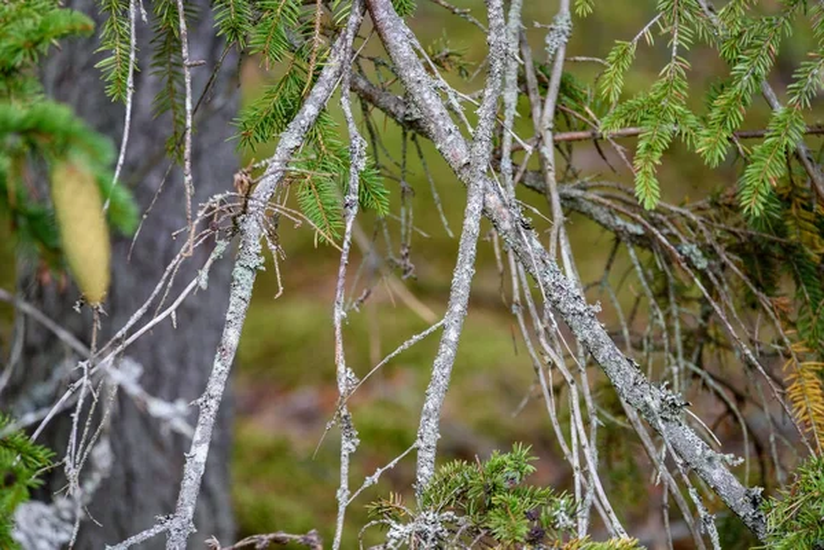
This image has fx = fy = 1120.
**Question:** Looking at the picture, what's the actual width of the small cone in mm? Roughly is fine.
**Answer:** approximately 32 millimetres

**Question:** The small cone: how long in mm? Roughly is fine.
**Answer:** approximately 105 millimetres

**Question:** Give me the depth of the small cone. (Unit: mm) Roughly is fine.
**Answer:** approximately 800 millimetres

